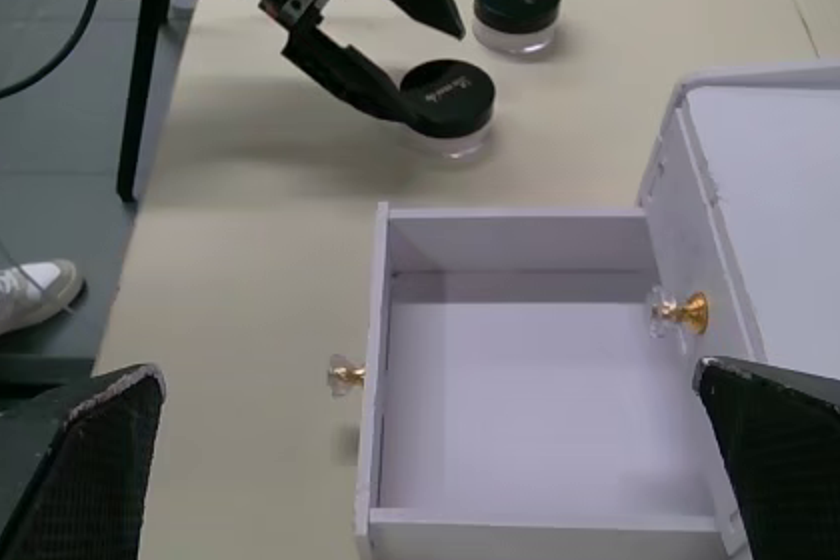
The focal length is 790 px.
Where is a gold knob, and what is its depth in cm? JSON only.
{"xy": [693, 313], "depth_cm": 25.6}
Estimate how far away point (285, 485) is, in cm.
32.5
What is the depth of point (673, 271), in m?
0.283
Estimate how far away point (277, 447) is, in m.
0.334
